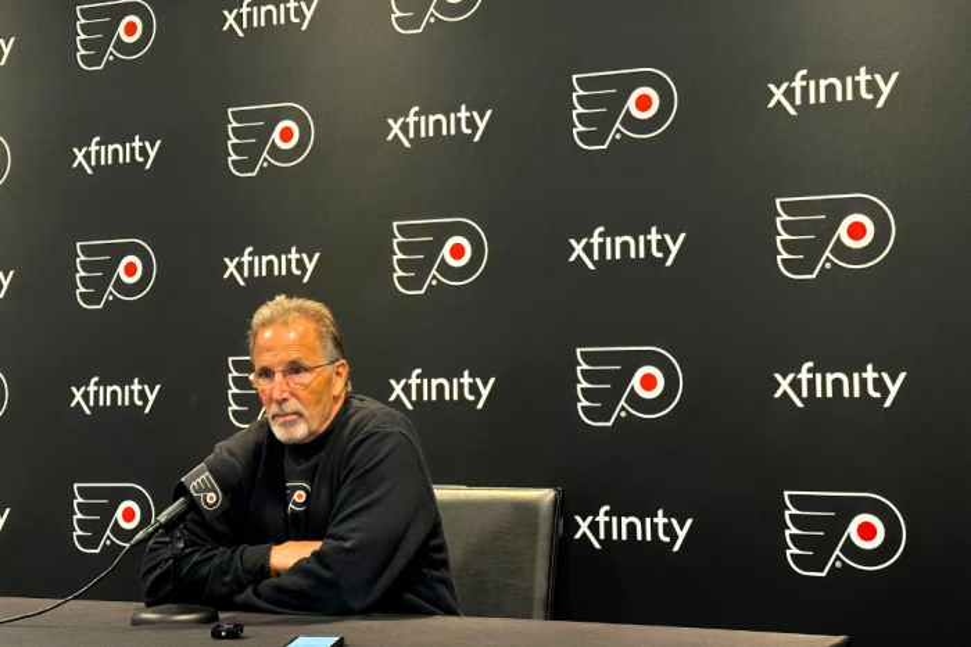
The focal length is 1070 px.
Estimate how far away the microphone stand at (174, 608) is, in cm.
203.9
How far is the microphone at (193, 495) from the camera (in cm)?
212.9
